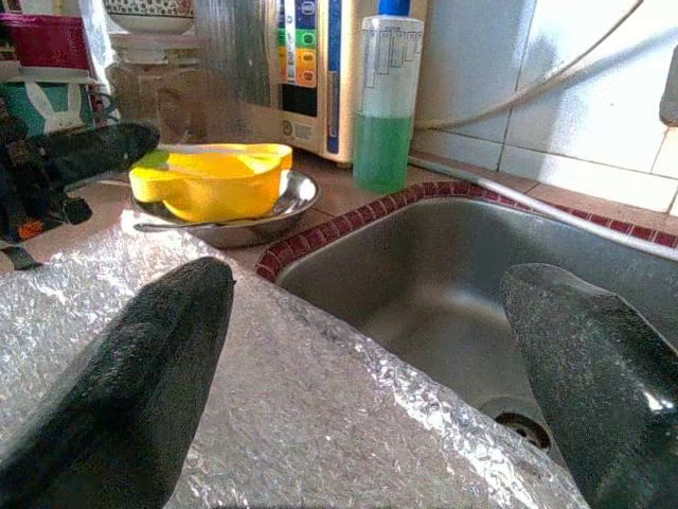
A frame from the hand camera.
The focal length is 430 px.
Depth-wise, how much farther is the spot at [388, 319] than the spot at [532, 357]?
About 40.5 cm

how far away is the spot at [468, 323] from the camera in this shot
About 51.3 cm

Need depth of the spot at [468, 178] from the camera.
About 50.6 cm

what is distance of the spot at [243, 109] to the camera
About 50.8 cm

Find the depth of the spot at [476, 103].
About 54.3 cm

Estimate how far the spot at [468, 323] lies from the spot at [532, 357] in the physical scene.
About 44.7 cm

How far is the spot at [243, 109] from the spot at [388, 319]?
About 30.2 cm

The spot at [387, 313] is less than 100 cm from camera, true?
Yes

